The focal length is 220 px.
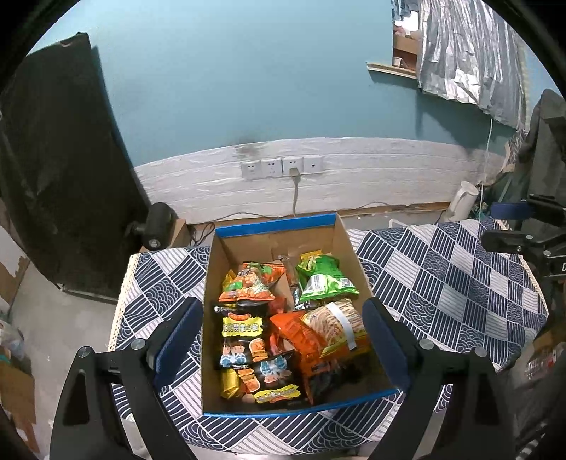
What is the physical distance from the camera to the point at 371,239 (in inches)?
17.56

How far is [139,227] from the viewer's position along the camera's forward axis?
790 millimetres

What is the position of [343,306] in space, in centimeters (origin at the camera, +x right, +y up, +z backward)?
(7.5, -8.1, -24.7)

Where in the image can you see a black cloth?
(53, 159)

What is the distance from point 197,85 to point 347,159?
2.160ft

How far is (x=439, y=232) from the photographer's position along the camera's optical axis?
448 millimetres

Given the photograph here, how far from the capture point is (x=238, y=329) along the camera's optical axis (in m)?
0.28

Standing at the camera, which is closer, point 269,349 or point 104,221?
point 269,349

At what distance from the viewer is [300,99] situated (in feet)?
2.14

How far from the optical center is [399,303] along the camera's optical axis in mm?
344

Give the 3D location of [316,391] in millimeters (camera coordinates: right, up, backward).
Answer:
(42, -186, -217)

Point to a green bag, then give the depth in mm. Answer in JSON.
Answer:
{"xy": [324, 280], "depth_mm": 291}

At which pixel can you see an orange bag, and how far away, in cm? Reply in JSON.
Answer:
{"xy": [249, 287], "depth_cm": 30.3}

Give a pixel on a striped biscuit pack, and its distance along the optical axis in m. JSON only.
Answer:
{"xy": [336, 327], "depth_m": 0.224}

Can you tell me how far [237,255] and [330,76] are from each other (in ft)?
2.19

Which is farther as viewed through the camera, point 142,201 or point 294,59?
point 142,201

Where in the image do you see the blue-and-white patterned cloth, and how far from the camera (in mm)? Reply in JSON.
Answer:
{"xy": [442, 283], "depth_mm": 372}

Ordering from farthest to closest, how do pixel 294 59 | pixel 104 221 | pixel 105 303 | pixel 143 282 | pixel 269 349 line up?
pixel 105 303 > pixel 104 221 > pixel 294 59 > pixel 143 282 > pixel 269 349

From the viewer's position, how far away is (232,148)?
77.9 centimetres

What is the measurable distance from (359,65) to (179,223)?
102.4 centimetres

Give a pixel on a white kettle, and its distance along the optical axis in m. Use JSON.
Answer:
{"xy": [463, 200], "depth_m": 0.794}

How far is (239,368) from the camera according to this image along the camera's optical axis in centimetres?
24.6

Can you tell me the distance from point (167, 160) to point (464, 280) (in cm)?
108.6
